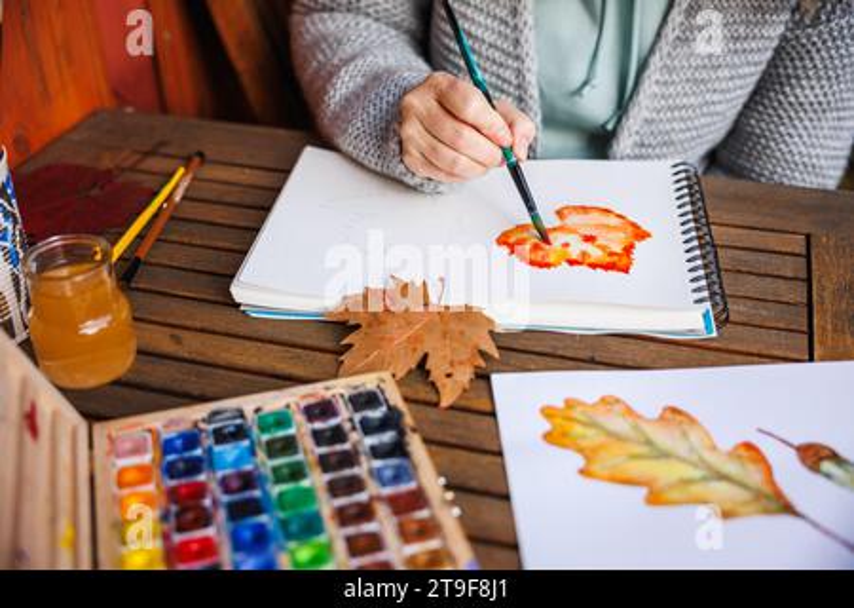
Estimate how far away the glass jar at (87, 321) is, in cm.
64.6
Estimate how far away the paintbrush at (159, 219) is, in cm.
84.2
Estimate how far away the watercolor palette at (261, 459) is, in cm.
54.6
